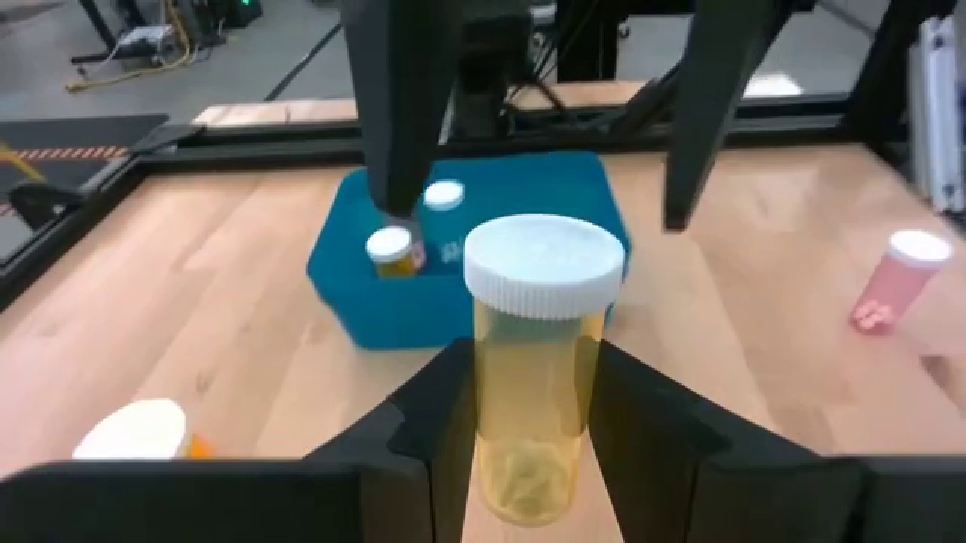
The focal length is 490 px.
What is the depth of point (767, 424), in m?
0.255
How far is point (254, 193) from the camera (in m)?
0.475
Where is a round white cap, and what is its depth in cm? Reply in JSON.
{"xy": [541, 258], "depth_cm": 8.1}
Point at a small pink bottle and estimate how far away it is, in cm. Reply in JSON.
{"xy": [921, 251], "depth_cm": 25.7}
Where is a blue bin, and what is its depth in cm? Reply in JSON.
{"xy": [400, 314], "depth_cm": 28.8}
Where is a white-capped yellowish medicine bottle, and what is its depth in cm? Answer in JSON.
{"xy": [390, 240], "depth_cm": 29.8}
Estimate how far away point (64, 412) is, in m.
0.299
